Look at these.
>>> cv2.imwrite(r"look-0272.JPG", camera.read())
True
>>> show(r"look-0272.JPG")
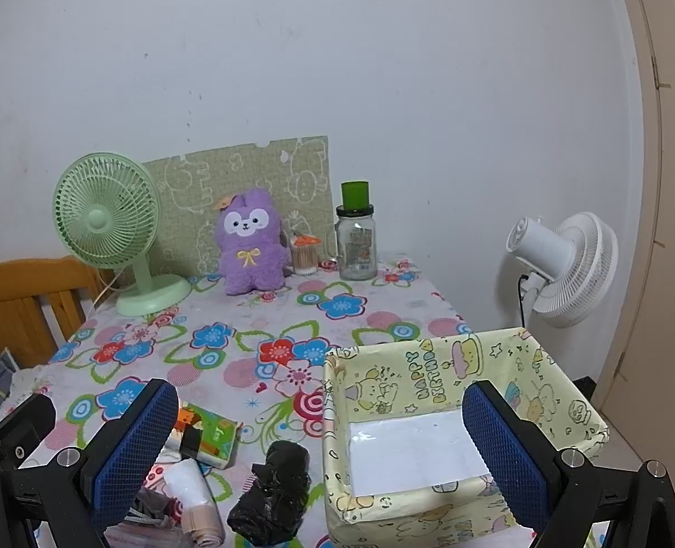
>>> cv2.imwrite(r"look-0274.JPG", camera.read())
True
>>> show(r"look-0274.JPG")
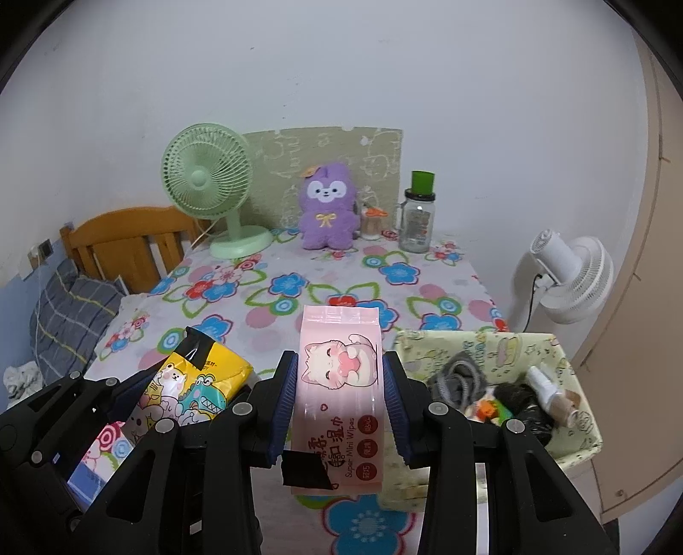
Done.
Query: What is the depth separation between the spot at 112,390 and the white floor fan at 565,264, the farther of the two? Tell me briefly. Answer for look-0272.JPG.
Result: By about 0.28 meters.
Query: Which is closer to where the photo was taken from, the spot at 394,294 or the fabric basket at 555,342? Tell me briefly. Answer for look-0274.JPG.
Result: It looks like the fabric basket at 555,342 is nearer.
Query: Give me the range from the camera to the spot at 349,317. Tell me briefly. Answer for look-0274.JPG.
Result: 0.13 meters, roughly.
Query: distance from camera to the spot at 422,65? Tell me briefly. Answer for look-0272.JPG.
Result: Its depth is about 0.67 meters.
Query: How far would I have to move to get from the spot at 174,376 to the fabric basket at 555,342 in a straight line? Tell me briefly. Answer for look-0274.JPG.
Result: Just about 0.34 meters.
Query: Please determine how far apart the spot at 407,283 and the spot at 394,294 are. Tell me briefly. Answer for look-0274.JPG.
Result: My estimate is 0.05 meters.
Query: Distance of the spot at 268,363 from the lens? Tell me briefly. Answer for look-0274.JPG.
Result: Close to 0.34 meters.
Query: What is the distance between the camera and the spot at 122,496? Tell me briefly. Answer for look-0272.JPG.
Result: Close to 0.06 meters.
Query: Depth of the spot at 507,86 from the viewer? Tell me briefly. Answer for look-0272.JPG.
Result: Looks like 0.71 meters.
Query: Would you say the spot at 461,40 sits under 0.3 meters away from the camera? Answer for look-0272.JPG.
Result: no
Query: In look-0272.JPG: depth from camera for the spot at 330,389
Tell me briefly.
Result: 0.25 meters, roughly.
